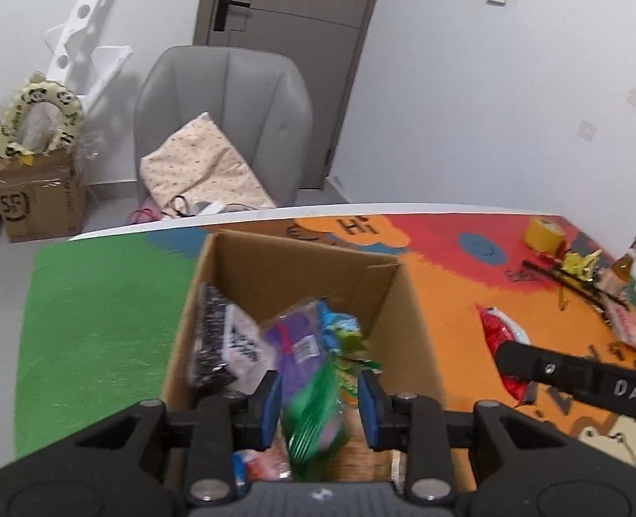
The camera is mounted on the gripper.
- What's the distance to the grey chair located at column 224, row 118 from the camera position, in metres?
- It's about 0.965 metres away.
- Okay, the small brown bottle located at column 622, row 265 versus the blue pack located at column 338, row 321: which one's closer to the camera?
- That's the blue pack.
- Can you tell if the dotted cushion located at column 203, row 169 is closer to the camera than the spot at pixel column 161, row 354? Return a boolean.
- False
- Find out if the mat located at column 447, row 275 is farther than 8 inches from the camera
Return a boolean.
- True
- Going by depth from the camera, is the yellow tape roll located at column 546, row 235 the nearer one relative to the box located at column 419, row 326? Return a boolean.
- False
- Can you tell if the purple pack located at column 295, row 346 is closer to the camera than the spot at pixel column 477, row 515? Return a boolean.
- False
